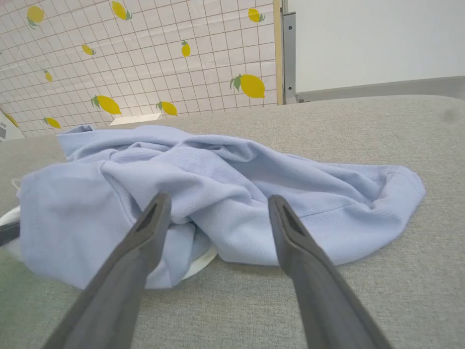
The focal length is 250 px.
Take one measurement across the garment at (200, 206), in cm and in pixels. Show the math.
Physical size ~ 30.8 cm
Opposite edges: (21, 206), (416, 206)
Size in the image = 416 - 21 = 395 px
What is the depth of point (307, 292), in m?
0.070
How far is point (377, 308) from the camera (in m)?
0.161
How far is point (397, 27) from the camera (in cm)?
81.0
